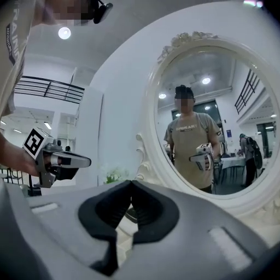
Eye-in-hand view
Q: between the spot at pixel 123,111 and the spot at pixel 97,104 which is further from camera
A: The spot at pixel 97,104
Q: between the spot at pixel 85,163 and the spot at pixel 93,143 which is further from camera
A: The spot at pixel 93,143
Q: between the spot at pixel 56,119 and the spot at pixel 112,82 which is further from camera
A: The spot at pixel 56,119
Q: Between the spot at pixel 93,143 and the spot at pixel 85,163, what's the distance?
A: 755 mm
